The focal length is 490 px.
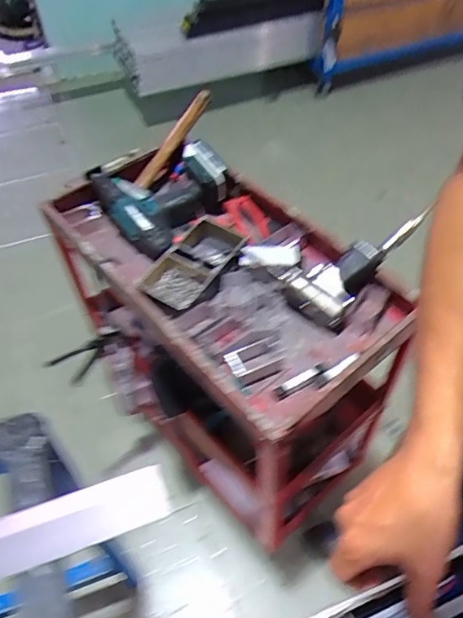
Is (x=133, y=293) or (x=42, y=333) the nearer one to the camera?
(x=133, y=293)

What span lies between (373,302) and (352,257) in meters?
0.088

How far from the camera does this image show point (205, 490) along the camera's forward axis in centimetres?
131.8

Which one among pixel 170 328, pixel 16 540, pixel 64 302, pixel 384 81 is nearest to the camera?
pixel 16 540

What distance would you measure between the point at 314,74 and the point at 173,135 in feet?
5.042

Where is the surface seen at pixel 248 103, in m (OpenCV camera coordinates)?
(0.075, -0.926, 2.238)

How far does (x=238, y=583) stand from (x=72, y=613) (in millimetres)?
383

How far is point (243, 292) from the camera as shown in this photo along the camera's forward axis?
870 millimetres

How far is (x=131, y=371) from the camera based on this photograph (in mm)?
1077

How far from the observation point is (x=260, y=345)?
2.548 ft

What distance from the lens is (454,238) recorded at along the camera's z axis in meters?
0.371

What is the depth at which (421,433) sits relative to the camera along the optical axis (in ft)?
1.184

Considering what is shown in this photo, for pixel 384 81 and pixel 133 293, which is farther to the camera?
pixel 384 81

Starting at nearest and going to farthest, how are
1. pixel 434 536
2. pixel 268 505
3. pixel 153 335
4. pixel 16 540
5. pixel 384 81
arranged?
1. pixel 434 536
2. pixel 16 540
3. pixel 268 505
4. pixel 153 335
5. pixel 384 81

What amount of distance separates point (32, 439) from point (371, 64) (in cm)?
249.6

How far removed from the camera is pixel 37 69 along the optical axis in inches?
88.87

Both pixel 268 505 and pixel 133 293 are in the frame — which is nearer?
pixel 133 293

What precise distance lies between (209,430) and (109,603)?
1.773 ft

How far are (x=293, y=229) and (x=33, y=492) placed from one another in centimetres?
63.8

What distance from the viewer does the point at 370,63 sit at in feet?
7.941

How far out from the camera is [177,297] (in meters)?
0.843

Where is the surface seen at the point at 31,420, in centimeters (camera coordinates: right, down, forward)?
(-22.6, 12.6, 54.7)

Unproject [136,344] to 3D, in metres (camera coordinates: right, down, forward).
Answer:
(-0.224, 0.084, 1.151)
